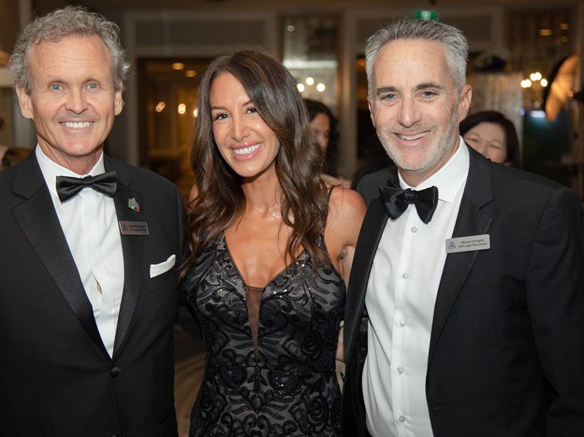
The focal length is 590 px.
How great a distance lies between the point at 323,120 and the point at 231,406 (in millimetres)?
2358

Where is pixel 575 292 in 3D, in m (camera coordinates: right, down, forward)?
(0.75, 0.20, 1.56)

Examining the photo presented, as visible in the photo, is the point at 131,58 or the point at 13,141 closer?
the point at 13,141

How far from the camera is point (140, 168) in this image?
2.21 metres

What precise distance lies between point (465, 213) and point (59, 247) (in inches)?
46.3

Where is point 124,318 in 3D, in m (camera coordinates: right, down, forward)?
(-0.51, 0.31, 1.82)

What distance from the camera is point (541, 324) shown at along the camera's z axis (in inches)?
62.1

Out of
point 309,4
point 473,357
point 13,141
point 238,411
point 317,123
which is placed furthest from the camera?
point 309,4

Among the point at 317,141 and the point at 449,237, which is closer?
the point at 449,237

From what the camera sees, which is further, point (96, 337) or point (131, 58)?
point (131, 58)

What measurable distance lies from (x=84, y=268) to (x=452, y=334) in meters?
1.10

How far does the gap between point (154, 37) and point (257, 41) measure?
169 centimetres

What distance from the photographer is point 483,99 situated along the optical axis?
779 cm

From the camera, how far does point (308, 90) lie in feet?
31.8

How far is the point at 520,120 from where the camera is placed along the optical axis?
917 centimetres

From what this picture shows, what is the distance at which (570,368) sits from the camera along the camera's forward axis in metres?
1.58

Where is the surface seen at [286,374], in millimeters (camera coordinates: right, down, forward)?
(-18, 558, 2119)

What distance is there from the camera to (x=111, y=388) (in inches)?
70.6

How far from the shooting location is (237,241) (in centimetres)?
227

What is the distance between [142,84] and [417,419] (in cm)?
928

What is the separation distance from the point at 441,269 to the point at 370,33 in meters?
8.25

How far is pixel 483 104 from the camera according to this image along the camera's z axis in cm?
776

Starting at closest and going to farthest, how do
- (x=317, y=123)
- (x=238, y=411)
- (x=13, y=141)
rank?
(x=238, y=411) → (x=317, y=123) → (x=13, y=141)
